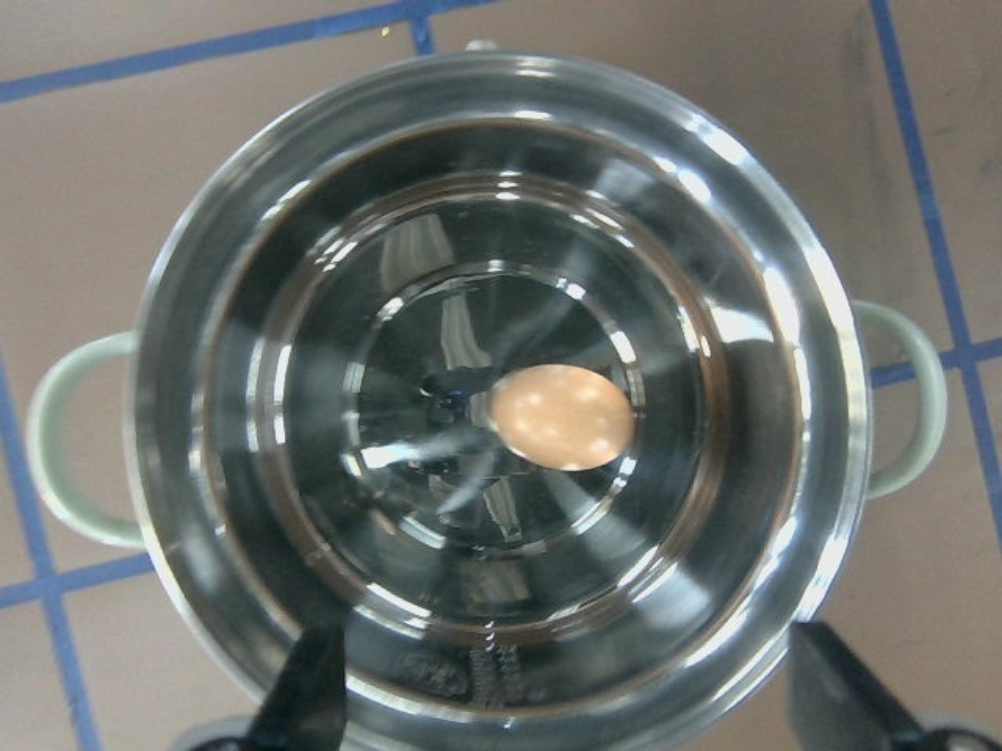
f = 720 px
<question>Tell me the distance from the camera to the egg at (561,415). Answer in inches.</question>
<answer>10.8 inches.</answer>
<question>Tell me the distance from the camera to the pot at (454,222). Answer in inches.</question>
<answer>11.8 inches.</answer>
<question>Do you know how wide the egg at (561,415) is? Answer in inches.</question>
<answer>2.2 inches.</answer>
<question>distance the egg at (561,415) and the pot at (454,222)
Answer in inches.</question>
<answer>3.6 inches.</answer>
